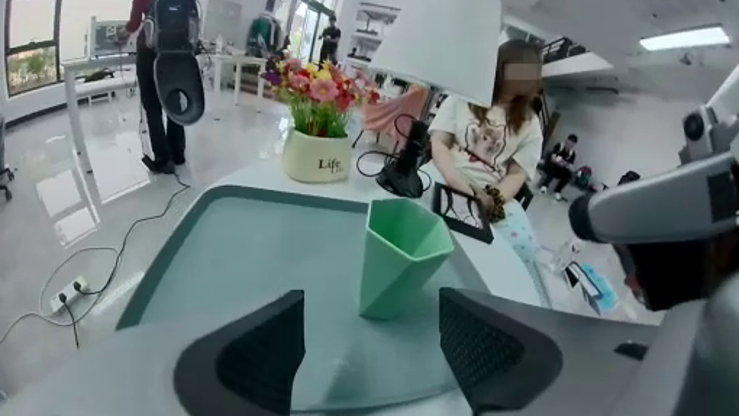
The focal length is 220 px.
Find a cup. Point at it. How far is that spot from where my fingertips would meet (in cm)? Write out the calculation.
Where the fingertips would meet: pixel (385, 286), depth ≈ 11.0 cm
Cup: pixel (400, 257), depth ≈ 12.7 cm
Forward = object depth - fingertip depth = 12.7 - 11.0 = 1.7 cm
Right of the fingertips ≈ 1.0 cm
Down from the fingertips ≈ -1.1 cm
Straight-line distance = sqrt(forward^2 + right^2 + down^2) = sqrt(1.7^2 + 1.0^2 + (-1.1)^2) = 2.3 cm
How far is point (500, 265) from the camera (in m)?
0.289
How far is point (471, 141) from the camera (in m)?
0.816
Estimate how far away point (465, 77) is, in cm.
26.0
